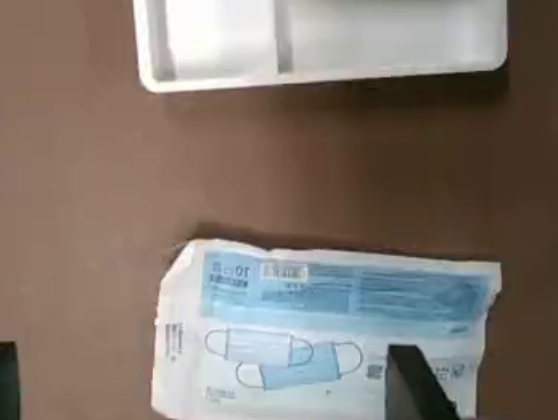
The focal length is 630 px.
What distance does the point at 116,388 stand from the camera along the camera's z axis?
47.7 centimetres

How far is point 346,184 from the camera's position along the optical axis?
0.45 metres

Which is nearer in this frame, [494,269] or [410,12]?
[410,12]

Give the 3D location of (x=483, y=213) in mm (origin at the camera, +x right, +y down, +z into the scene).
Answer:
(146, 1, 458)

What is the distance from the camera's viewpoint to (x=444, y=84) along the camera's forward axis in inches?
17.08

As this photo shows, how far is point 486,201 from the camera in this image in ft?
1.50

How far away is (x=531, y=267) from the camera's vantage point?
1.543ft

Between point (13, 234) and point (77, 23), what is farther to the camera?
point (13, 234)

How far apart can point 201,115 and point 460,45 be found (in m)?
0.18

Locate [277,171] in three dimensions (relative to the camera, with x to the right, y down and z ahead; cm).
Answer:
(-0.2, -2.8, 44.3)

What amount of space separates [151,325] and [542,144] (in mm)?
310

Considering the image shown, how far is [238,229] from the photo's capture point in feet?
1.48

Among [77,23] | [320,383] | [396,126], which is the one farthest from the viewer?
[320,383]

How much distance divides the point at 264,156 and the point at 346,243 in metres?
0.09

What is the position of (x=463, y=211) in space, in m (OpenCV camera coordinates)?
(0.132, 0.000, 0.457)

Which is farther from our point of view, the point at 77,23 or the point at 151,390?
the point at 151,390

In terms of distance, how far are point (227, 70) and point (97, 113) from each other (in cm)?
9.6

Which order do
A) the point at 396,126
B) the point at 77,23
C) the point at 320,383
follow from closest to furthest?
1. the point at 77,23
2. the point at 396,126
3. the point at 320,383

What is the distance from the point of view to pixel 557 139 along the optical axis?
0.45 metres

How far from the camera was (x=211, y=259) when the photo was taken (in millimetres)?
441

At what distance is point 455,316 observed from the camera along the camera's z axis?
46.5cm

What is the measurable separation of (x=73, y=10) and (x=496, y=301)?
367 millimetres

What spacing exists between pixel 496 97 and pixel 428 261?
0.12m
